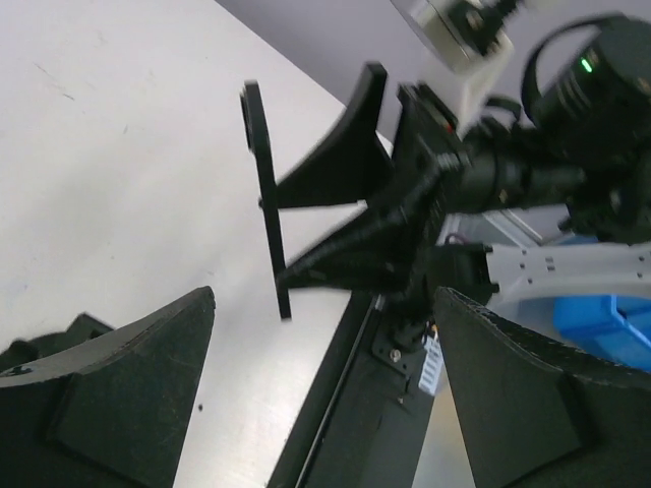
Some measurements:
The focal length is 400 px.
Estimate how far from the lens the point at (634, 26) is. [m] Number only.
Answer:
0.199
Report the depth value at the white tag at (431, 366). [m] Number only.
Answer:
0.555
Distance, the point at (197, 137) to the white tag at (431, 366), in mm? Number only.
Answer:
438
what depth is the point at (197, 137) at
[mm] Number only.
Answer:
508
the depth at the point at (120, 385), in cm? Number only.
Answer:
8.3
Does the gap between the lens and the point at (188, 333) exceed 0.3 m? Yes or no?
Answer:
no
